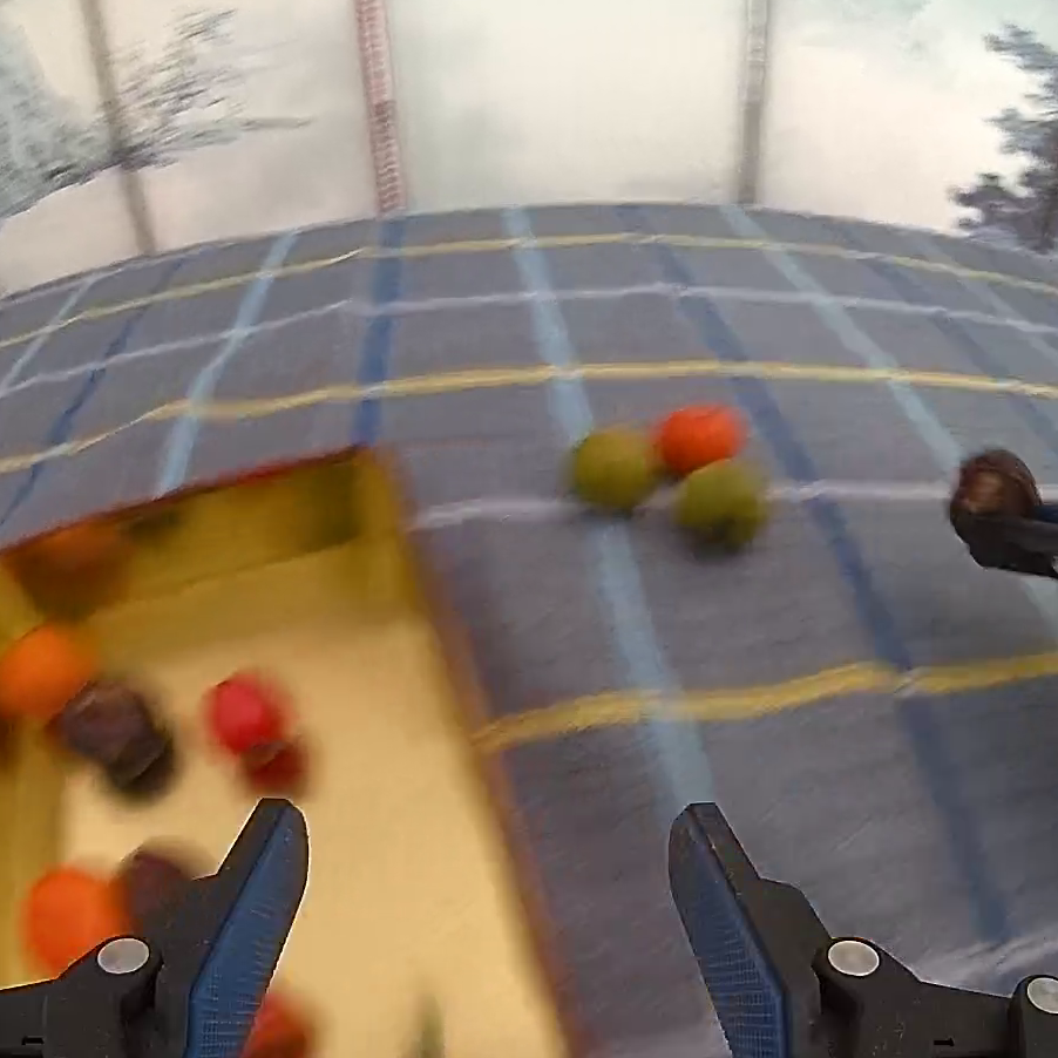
### Compare the depth of the orange at pixel x=47, y=663 and the green fruit at pixel x=725, y=500. Which is farther? Reply in plain English.
The green fruit, it's more distant.

### Determine whether the green fruit at pixel x=725, y=500 is narrower than 2cm. Write 1 for yes and 0 for no.
0

### What distance separates the green fruit at pixel x=725, y=500 from the orange at pixel x=47, y=663? Reply in plain English.
Roughly 26.3cm in a straight line.

